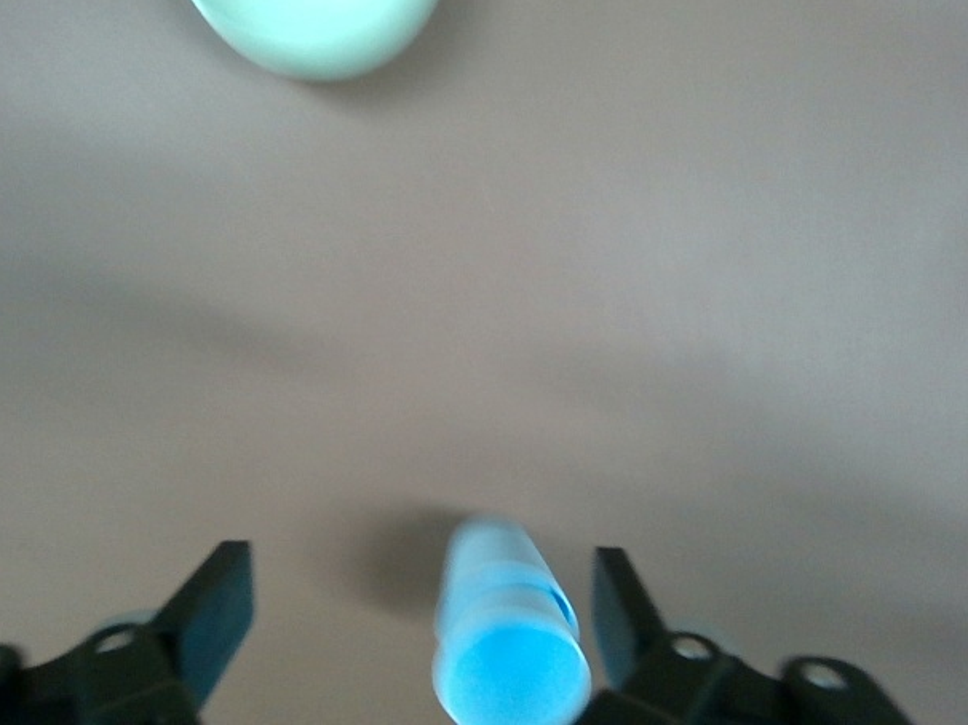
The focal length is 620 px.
You're trying to reach the blue cup at (526, 621). Move left or right? Right
What's the vertical misalignment between the gripper heading and the blue cup at (526, 621), seen in the wrist cam? Down 74mm
How much reach is still needed along the approach axis to get level with the blue cup at (526, 621)? 114mm
